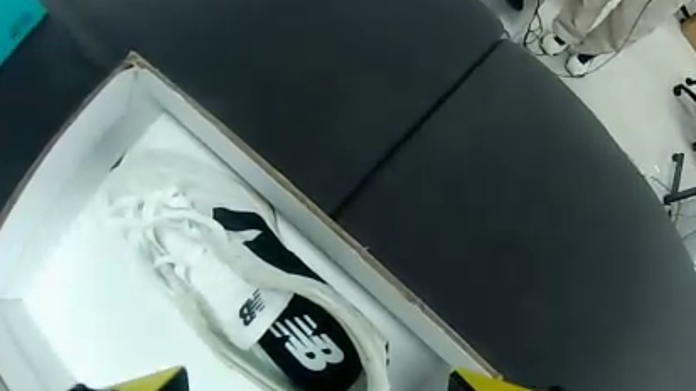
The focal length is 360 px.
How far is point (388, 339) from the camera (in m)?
0.302
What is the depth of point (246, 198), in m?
0.278
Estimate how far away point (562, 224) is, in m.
0.318
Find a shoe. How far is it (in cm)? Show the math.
Location: (270, 317)
Edge pixels: (202, 334), (294, 253)
Size in pixels = √((294 − 202)² + (334 − 253)²) = 123 px
Actual size ≈ 8.3 cm
Distance = focal length × actual size ÷ size in pixels = 360 × 8.3 ÷ 123 = 24.3 cm
